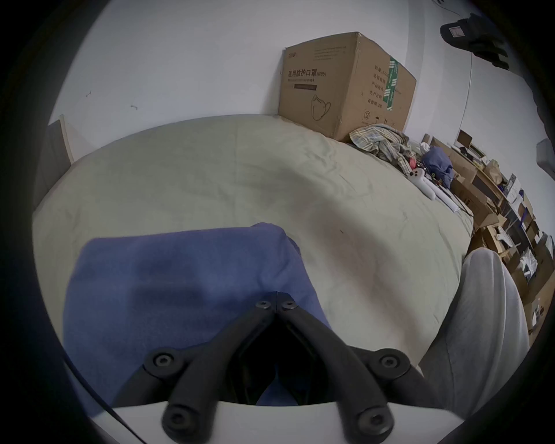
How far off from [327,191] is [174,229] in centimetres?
24.4

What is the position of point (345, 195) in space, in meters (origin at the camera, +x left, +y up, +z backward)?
(-0.121, 0.049, -0.274)

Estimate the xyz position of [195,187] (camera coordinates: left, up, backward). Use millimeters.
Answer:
(135, 58, -243)

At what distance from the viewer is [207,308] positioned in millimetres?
107

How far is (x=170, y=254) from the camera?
0.396ft

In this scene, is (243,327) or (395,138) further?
(395,138)

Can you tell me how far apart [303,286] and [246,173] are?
0.229 m

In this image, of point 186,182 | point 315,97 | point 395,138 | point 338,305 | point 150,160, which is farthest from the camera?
point 315,97

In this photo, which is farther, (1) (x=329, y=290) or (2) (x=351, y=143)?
(2) (x=351, y=143)

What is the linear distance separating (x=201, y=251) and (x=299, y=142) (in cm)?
45.3

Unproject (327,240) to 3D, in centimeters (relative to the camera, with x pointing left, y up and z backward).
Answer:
(-6.0, -2.2, -19.3)

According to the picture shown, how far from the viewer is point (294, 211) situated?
0.226m

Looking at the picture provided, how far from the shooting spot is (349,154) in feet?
1.497

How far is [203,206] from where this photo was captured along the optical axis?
21.2cm

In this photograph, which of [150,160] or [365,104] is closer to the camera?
[150,160]

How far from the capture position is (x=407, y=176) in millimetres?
441

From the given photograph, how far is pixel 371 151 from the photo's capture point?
1.640 ft

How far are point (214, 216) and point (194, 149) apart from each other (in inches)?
10.97

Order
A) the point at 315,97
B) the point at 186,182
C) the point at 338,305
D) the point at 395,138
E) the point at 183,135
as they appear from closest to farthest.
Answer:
the point at 338,305, the point at 186,182, the point at 183,135, the point at 395,138, the point at 315,97

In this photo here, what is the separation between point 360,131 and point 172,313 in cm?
76.1

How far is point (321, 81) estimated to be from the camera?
52.9 centimetres

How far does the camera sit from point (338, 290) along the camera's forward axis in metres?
0.147

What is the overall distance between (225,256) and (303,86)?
909mm
